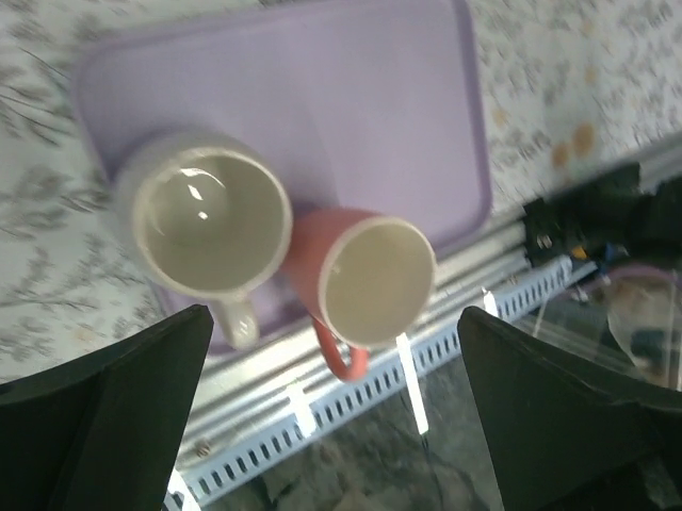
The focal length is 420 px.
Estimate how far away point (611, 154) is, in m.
0.495
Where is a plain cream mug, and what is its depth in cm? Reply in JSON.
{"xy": [203, 210], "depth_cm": 28.2}
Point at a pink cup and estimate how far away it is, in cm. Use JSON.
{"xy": [358, 266], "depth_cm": 31.0}
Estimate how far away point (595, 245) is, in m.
0.470
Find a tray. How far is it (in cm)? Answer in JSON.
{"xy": [354, 95], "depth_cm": 32.1}
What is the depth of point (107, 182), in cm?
25.5
